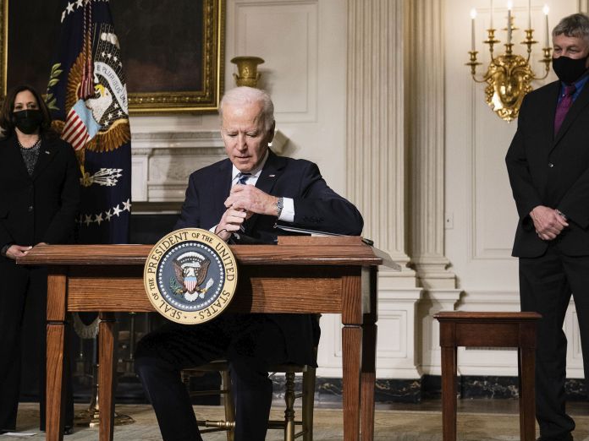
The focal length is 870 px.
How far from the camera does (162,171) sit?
5788 mm

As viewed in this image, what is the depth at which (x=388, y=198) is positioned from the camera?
5.77 m

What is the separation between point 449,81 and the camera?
5.98 m

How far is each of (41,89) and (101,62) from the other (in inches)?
59.2

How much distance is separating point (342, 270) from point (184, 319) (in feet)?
1.38

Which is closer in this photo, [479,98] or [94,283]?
[94,283]

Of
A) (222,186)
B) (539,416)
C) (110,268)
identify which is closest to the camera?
(110,268)

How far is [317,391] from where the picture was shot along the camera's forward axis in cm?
563

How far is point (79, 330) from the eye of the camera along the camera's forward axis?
16.7 ft

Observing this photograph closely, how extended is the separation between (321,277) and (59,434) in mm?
827

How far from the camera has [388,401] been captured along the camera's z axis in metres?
5.53

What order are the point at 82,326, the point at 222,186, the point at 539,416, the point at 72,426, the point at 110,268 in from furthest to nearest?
the point at 82,326 → the point at 72,426 → the point at 539,416 → the point at 222,186 → the point at 110,268

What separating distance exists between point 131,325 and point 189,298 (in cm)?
396

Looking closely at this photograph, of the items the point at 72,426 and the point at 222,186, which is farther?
the point at 72,426

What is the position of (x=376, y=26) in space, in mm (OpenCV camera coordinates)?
(550, -1307, 5883)

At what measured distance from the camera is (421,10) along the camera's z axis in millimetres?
6041

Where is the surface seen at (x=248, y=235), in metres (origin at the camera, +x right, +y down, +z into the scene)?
(-0.14, 0.05, 2.74)

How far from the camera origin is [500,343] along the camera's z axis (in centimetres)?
238

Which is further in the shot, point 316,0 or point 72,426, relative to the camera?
point 316,0

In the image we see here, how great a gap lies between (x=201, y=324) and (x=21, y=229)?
6.33ft

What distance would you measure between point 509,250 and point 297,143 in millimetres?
1610

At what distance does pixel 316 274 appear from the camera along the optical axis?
225 cm

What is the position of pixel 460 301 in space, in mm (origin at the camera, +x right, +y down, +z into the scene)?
(1120, 544, 5845)
